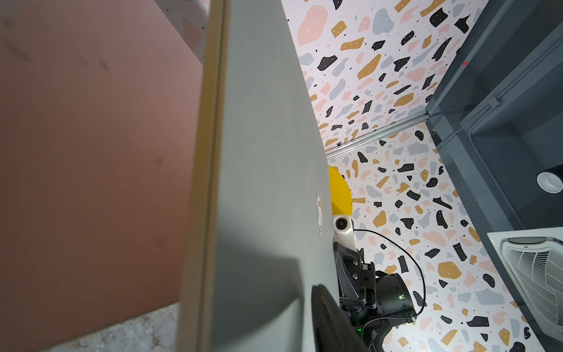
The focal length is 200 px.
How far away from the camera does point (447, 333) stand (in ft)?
1.970

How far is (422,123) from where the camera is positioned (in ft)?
2.399

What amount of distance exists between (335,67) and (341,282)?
0.391 m

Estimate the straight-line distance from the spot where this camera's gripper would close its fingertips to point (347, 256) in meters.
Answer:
0.223

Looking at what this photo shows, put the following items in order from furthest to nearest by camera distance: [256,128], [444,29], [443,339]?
[443,339]
[444,29]
[256,128]

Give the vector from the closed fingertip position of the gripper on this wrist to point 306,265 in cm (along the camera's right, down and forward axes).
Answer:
(1.6, -0.5, 2.0)

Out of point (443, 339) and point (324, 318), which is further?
point (443, 339)

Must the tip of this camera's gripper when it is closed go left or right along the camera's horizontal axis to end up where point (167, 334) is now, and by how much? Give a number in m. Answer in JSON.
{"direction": "left", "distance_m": 0.282}

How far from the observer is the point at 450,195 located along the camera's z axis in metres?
0.670

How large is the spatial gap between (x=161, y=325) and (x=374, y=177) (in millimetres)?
784

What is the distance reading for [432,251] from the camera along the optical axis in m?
0.653

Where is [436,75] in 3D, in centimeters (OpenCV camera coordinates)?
(44.0, -27.7, 54.9)

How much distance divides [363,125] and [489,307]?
0.634 metres

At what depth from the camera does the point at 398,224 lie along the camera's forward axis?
69.6 centimetres

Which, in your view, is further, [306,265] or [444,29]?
[444,29]

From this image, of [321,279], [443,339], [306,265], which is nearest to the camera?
[306,265]

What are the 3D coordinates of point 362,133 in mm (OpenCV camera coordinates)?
(309, -166, 723)

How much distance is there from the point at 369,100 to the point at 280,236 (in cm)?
59.2

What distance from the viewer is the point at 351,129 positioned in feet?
2.244

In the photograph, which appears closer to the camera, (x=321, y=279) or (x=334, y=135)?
(x=321, y=279)

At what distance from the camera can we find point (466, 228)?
640mm

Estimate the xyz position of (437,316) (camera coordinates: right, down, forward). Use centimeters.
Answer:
(49.8, 39.1, 61.7)

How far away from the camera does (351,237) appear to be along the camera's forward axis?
13.23 inches

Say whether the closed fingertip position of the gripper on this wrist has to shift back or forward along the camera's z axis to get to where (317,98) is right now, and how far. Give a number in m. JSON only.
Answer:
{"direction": "forward", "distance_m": 0.398}

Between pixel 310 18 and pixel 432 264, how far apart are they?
74.9cm

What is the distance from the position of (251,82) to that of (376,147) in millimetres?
800

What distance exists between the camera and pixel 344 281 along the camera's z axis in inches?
10.50
